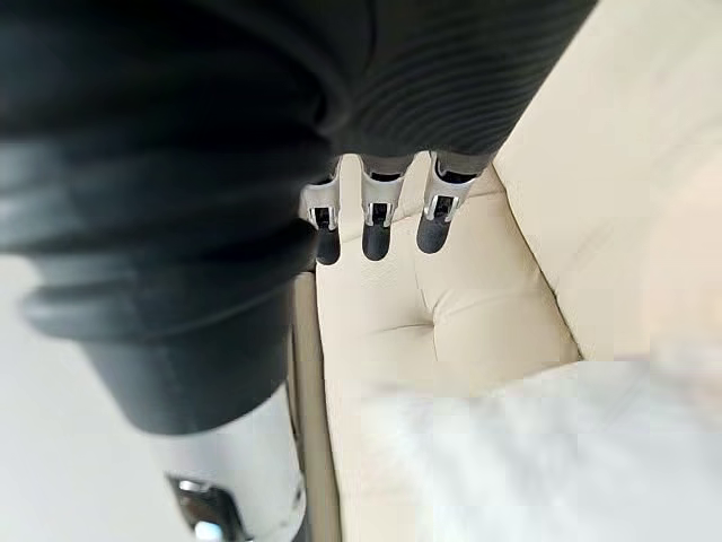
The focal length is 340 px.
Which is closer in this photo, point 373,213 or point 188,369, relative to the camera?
point 188,369

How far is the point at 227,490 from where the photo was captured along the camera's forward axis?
0.233 ft

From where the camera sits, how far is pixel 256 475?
74 mm

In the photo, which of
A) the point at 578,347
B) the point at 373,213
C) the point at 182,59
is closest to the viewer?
the point at 182,59

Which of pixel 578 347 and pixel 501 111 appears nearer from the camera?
pixel 501 111

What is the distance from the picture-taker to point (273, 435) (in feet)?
0.25

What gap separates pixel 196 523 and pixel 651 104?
42.4 centimetres

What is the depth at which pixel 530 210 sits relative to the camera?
502 mm

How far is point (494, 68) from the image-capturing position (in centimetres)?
6.3

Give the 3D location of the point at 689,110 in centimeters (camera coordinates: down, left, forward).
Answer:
(-13.8, -26.6, 26.3)

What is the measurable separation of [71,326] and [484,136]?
3.63 inches

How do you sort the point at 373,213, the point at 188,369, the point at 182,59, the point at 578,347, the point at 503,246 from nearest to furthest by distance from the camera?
the point at 182,59 < the point at 188,369 < the point at 373,213 < the point at 578,347 < the point at 503,246

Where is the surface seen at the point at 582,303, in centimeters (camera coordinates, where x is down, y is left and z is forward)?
(2.2, -28.0, 41.7)

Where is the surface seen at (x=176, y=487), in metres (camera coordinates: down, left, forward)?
(0.041, 0.036, 0.070)

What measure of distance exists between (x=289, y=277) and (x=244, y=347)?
0.051 ft

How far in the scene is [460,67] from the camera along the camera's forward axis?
6.2 cm

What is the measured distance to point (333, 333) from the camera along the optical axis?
0.68m

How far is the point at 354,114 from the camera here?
0.223 ft

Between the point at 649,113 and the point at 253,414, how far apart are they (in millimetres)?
404

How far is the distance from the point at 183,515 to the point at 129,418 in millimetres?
26

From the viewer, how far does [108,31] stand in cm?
3.6

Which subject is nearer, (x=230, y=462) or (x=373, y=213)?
(x=230, y=462)

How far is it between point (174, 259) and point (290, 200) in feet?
0.07
